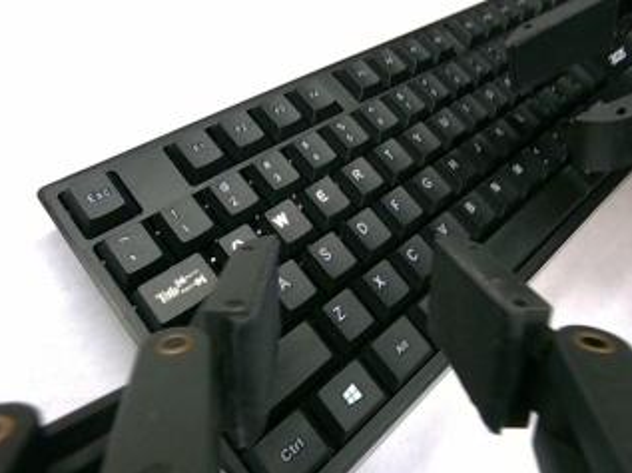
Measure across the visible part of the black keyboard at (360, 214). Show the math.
Actual size ~ 13.3 cm
Opposite edges: (302, 78), (432, 380)
Size in the image = sqrt((432 - 302)**2 + (380 - 78)**2) = 329 px
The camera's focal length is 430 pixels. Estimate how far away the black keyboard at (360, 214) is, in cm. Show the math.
Distance = focal length * actual size / size in the image = 430 * 13.3 / 329 = 17.4 cm
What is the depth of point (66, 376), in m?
0.13
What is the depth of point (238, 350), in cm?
7.2
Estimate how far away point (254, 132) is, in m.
0.16
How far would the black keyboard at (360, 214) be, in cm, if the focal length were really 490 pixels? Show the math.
Distance = focal length * actual size / size in the image = 490 * 13.3 / 329 = 19.8 cm
